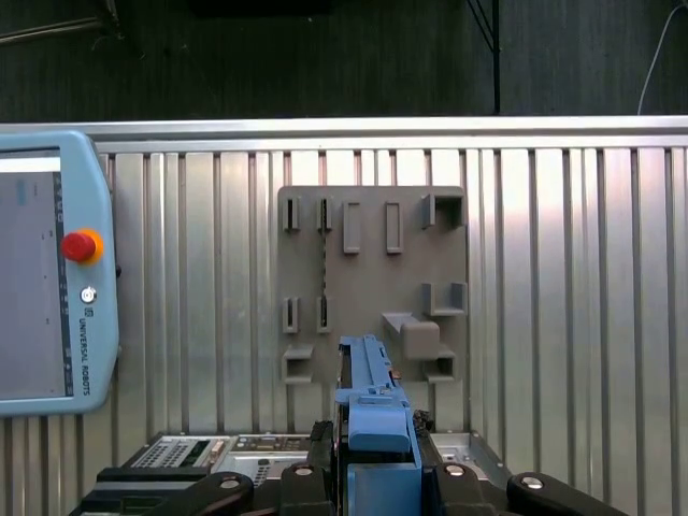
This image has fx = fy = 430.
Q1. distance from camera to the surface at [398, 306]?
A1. About 47.0 centimetres

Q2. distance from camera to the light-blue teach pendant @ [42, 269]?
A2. About 43.8 centimetres

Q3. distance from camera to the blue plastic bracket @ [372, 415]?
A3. About 12.7 centimetres

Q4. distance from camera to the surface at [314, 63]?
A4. About 130.8 centimetres

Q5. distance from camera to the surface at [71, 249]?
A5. About 41.2 centimetres

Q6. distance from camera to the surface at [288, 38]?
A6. About 130.8 centimetres

